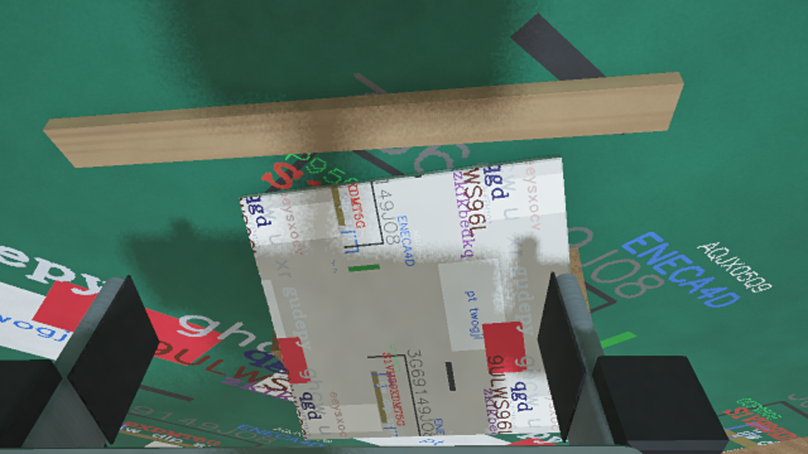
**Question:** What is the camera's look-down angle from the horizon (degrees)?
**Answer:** 37

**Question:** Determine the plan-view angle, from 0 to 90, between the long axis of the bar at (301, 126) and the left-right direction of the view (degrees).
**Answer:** 7

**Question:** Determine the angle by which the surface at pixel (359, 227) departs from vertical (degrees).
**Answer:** 56

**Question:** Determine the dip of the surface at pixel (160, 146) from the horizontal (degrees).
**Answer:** 0

